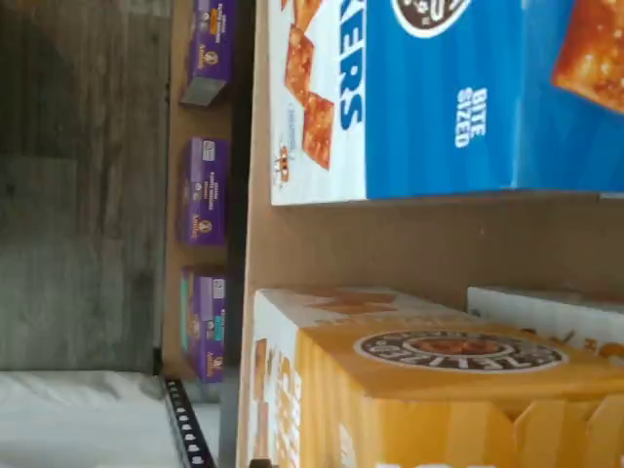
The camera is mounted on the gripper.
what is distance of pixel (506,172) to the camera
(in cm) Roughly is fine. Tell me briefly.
It's about 12 cm away.
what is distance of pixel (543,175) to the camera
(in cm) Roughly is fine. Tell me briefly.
12 cm, roughly.
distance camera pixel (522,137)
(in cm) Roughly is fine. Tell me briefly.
Depth: 12 cm.
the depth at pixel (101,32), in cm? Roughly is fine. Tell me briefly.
Roughly 97 cm.
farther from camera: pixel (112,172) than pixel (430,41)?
yes
